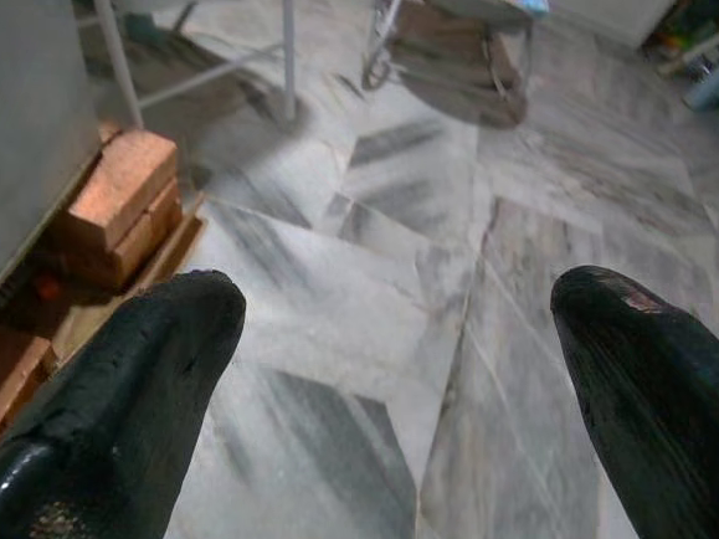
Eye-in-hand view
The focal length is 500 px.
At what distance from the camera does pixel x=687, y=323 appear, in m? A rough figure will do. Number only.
0.07
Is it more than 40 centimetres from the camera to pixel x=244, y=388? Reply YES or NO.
YES.
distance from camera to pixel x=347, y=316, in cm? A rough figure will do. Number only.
96
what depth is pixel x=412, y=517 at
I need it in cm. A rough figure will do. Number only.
79
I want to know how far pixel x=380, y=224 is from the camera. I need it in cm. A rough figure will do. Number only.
112
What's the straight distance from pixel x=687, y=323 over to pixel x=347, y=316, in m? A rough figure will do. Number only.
0.90
